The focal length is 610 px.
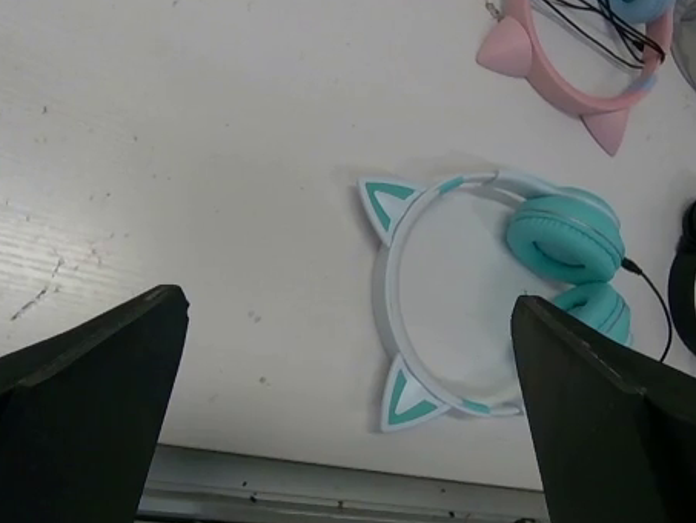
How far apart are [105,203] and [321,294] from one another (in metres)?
0.15

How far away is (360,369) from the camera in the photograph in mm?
422

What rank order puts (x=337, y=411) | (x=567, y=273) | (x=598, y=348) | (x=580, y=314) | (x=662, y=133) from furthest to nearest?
1. (x=662, y=133)
2. (x=567, y=273)
3. (x=580, y=314)
4. (x=337, y=411)
5. (x=598, y=348)

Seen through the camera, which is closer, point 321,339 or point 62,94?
point 62,94

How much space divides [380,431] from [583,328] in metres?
0.33

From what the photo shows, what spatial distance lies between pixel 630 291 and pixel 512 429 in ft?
0.61

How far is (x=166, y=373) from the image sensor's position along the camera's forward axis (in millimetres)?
140

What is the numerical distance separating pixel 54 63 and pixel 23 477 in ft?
1.10

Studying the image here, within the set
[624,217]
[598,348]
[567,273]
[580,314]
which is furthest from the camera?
[624,217]

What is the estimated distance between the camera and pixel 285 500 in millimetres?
392

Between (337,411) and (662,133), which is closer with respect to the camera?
(337,411)

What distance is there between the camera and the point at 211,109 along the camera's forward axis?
1.300ft

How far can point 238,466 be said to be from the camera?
382 millimetres

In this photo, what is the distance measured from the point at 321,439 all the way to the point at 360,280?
11.0cm

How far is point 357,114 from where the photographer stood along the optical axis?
0.44 meters

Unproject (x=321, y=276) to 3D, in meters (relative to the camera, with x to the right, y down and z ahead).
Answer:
(-0.018, 0.010, 0.417)

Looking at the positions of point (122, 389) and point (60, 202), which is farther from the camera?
point (60, 202)

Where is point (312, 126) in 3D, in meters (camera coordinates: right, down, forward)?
(-0.025, -0.096, 0.426)

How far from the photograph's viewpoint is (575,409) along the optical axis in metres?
0.10

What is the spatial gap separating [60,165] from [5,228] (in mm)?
46

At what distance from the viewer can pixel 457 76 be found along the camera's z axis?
0.49m

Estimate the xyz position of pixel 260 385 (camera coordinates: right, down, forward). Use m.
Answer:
(-0.055, 0.079, 0.391)

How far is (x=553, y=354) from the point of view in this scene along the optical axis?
0.11 metres
